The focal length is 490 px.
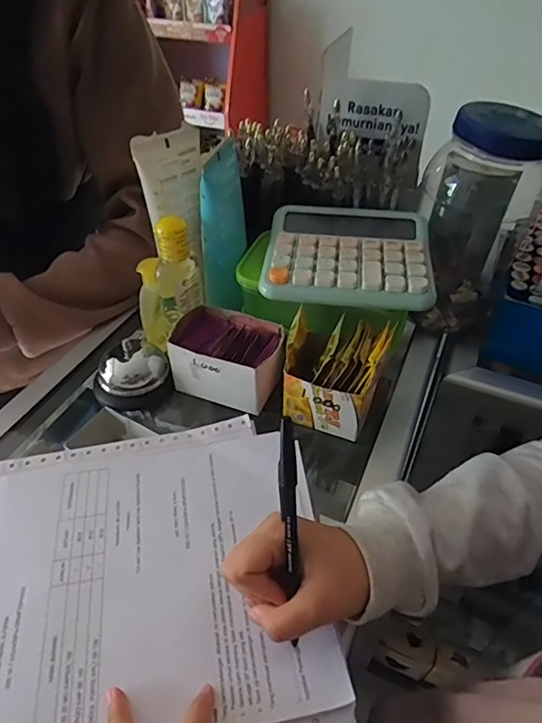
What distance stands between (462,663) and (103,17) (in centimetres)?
124.8

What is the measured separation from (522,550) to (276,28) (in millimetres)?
2046

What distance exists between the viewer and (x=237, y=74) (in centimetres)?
180.8

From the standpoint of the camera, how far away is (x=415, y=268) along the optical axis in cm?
42.2

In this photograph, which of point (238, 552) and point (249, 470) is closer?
point (238, 552)

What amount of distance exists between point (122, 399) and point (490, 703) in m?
0.365

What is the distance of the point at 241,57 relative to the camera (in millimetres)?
1804

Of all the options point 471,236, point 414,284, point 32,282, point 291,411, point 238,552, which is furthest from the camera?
point 471,236

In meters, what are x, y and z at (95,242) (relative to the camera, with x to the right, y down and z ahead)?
(-0.202, -0.137, 0.567)

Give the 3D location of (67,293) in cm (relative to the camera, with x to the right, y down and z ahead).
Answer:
(-22.7, -7.6, 54.8)

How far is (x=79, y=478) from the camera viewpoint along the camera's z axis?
0.409m

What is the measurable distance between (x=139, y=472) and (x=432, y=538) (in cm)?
23.7

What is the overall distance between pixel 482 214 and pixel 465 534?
1.299 feet

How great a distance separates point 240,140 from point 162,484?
1.212 feet

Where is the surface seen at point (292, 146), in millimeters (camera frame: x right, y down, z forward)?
(23, -227, 518)

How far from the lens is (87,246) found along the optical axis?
0.571 meters

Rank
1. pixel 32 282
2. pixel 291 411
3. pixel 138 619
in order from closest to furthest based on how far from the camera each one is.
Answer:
pixel 138 619 < pixel 291 411 < pixel 32 282

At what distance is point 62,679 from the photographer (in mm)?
306

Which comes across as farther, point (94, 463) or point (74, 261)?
point (74, 261)

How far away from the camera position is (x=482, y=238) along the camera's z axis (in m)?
0.602

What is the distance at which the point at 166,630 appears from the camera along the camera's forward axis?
12.87 inches

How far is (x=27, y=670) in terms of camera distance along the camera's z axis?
30.9cm

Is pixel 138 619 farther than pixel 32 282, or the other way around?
pixel 32 282
